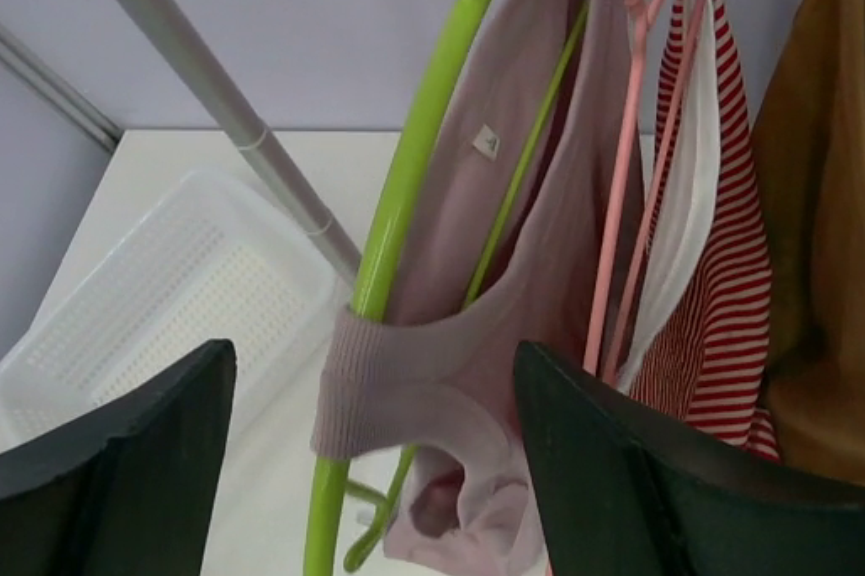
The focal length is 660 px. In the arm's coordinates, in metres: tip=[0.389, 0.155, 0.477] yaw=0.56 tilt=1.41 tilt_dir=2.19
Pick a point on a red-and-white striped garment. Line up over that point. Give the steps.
Red-and-white striped garment: pixel (700, 374)
Where the gripper would land: (579, 564)
Gap right in the image ≈ 0.109 m
Gap up in the image ≈ 0.108 m
Image right, in the arm's axes = (cos(yaw), sin(yaw)) = (cos(0.56), sin(0.56)) = (0.847, 0.531)
Image up, in the arm's axes = (-sin(yaw), cos(yaw)) = (-0.531, 0.847)
Move = gap right × image right + gap up × image up = 0.109 × (0.847, 0.531) + 0.108 × (-0.531, 0.847) = (0.035, 0.149) m
Goal = tip + move = (0.389, 0.155) + (0.035, 0.149) = (0.424, 0.304) m
Distance to move = √(0.035² + 0.149²) = 0.153 m
Lined up before the move (within 0.02 m)? 0.153 ≥ 0.02, so no
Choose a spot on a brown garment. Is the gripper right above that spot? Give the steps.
Brown garment: pixel (838, 371)
Where the gripper would land: (579, 564)
Gap right in the image ≈ 0.164 m
Gap up in the image ≈ 0.067 m
Image right, in the arm's axes = (cos(yaw), sin(yaw)) = (cos(0.56), sin(0.56)) = (0.847, 0.531)
Image up, in the arm's axes = (-sin(yaw), cos(yaw)) = (-0.531, 0.847)
Move = gap right × image right + gap up × image up = 0.164 × (0.847, 0.531) + 0.067 × (-0.531, 0.847) = (0.103, 0.144) m
Goal = tip + move = (0.389, 0.155) + (0.103, 0.144) = (0.492, 0.299) m
Distance to move = √(0.103² + 0.144²) = 0.177 m
Lined up (within 0.02 m)? 0.177 ≥ 0.02, so no
